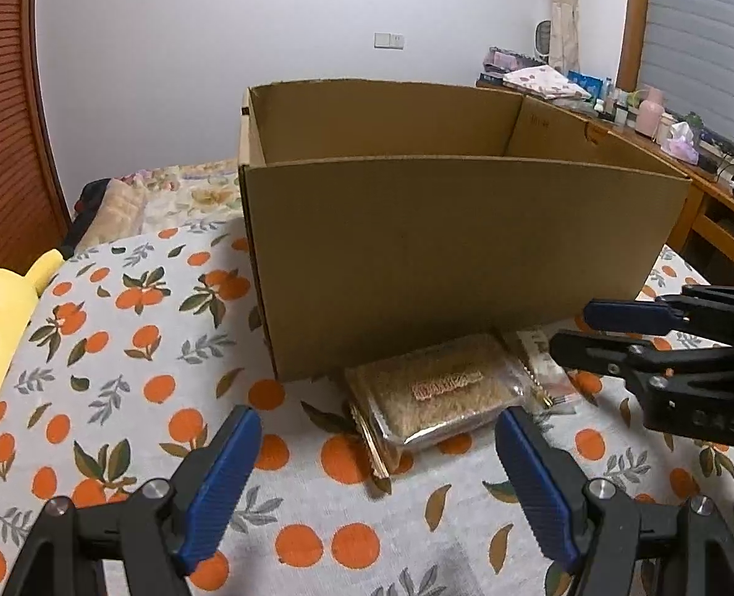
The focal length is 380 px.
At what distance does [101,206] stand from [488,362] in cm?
96.1

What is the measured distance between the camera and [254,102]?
300 mm

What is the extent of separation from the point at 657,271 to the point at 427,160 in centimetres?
34.2

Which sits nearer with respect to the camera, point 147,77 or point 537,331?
point 537,331

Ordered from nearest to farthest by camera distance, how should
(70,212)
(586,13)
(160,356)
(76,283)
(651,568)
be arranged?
(651,568) < (160,356) < (76,283) < (586,13) < (70,212)

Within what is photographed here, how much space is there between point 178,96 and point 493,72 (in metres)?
1.747

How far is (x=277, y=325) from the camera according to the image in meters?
0.174

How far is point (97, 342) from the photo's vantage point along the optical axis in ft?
0.709

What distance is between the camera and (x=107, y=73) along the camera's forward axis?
1.324 meters

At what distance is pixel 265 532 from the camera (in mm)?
138

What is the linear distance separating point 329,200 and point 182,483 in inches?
4.22

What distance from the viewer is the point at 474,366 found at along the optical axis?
193 mm

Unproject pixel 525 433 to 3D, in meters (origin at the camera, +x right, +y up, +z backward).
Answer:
(0.044, -0.038, -0.095)

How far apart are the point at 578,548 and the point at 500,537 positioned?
9.9cm

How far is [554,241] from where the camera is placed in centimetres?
19.0

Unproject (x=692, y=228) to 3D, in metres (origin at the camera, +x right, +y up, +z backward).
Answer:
(1.135, 0.256, -0.948)

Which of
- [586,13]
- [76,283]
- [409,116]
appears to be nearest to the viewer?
[76,283]

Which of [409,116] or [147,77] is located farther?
[147,77]

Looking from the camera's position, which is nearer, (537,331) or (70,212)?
(537,331)

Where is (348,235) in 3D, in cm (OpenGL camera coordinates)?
(-0.7, 2.5, -15.2)

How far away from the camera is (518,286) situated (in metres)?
0.206

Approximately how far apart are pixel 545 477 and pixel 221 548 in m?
0.135

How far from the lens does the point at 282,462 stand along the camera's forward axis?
0.166 m
